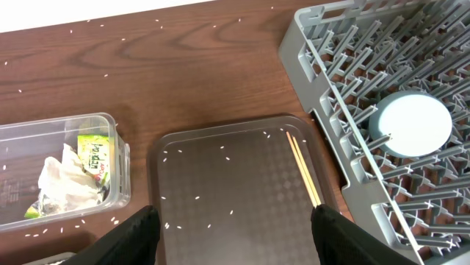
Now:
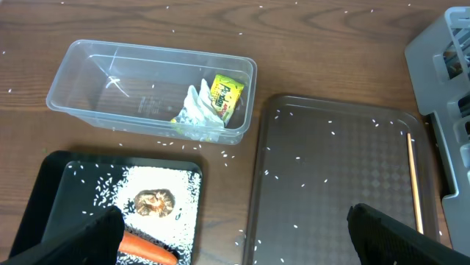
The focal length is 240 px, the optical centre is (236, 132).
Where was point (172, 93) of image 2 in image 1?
[34, 168]
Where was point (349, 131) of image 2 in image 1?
[243, 151]
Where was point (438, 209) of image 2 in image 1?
[339, 201]
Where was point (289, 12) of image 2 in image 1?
[156, 38]
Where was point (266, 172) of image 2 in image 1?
[167, 225]
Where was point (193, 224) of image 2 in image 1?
out of view
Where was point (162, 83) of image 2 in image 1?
[18, 159]
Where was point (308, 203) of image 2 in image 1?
[219, 243]
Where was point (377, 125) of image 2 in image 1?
[268, 136]
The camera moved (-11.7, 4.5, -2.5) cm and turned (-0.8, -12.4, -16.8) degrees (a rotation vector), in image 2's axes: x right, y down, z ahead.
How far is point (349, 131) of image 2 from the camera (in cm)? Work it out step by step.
In image 1: (243, 151)
Lens distortion: small
With the camera's turn undone = (243, 151) rotated by (0.8, 12.4, 16.8) degrees = (290, 157)
Shift in x = 290 - 349 = -59 px
Pixels from centre = 290 - 236 = 54 px
Depth = (focal length * move right - pixels from centre * move ahead) / shift = (240 * (-11.7) - 54 * (-2.5)) / (-59) = (-2808 - (-135)) / (-59) = -2673 / (-59) = 45.3 cm
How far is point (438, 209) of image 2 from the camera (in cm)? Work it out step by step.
In image 1: (339, 201)
Lens distortion: small
With the camera's turn undone = (339, 201) rotated by (0.8, 12.4, 16.8) degrees = (378, 243)
Shift in x = 378 - 438 = -60 px
Pixels from centre = 378 - 236 = 142 px
Depth = (focal length * move right - pixels from centre * move ahead) / shift = (240 * (-11.7) - 142 * (-2.5)) / (-60) = (-2808 - (-355)) / (-60) = -2453 / (-60) = 40.9 cm
